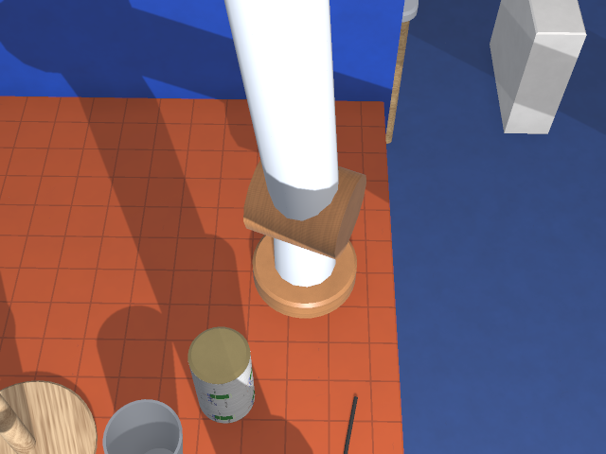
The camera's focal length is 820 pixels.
Compare the depth of the spot at pixel (289, 266) and the can at (222, 374). Which is farther? Answer: The spot at pixel (289, 266).
Which of the spot at pixel (541, 133) and the spot at pixel (275, 72) is the camera farther from? Answer: The spot at pixel (541, 133).
How far off is the spot at pixel (401, 272) from whoever took this picture in centimeters? Round it. Don't use digits. Answer: Two hundred centimetres.
camera to the spot at pixel (427, 92) distance pls
Measure in centimeters. Round it. Don't use digits. Answer: Two hundred thirty-three centimetres.
Which is closest to the camera between the spot at pixel (134, 429) and the spot at pixel (492, 47)? Answer: The spot at pixel (134, 429).
Say how far the spot at pixel (492, 47) is from the can at (222, 374). Measure in centimeters. Round it. Don't use digits. Answer: One hundred eighty-one centimetres.
distance from the spot at pixel (275, 72) to the spot at pixel (134, 429) in centimeters? Round it. Don't use digits. Answer: Forty-five centimetres.
